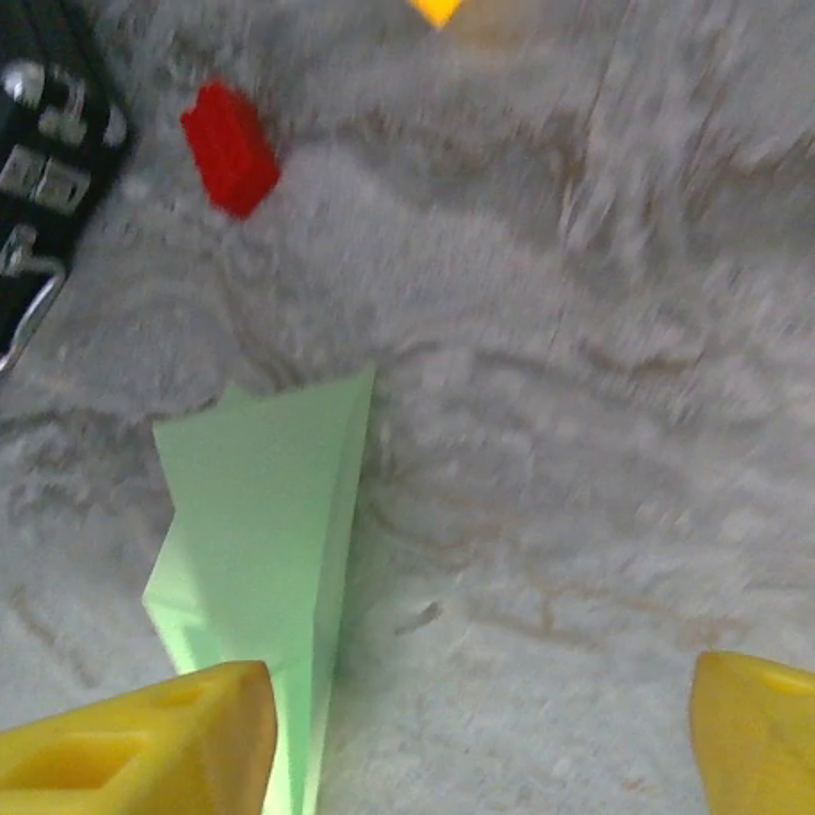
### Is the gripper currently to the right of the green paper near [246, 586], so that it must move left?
Yes.

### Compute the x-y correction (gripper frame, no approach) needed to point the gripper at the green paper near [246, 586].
Left: 9.6 cm, down: 11.1 cm.

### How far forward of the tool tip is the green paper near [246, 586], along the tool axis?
16.5 cm.

